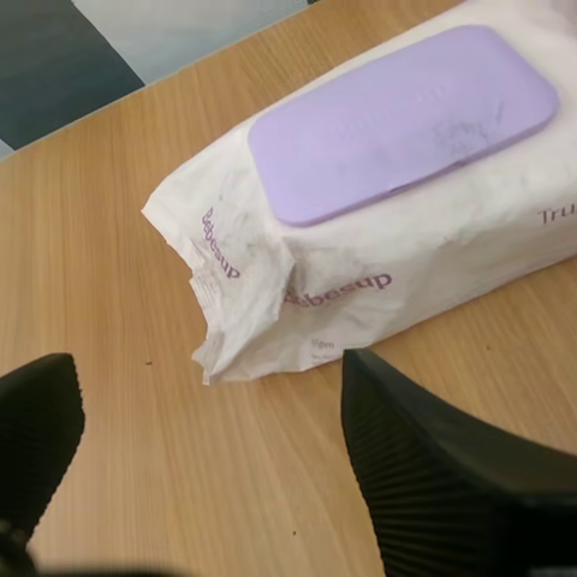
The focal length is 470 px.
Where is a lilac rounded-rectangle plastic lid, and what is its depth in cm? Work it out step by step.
Position in the image: (422, 111)
Endpoints: (260, 181), (530, 64)
Span in pixels = √((530 − 260)² + (181 − 64)²) = 294 px
True span ≈ 11.1 cm
Distance = focal length × true span ÷ span in pixels = 470 × 11.1 ÷ 294 = 17.7 cm
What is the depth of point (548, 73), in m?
0.17
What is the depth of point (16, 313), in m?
0.32
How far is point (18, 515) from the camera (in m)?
0.09
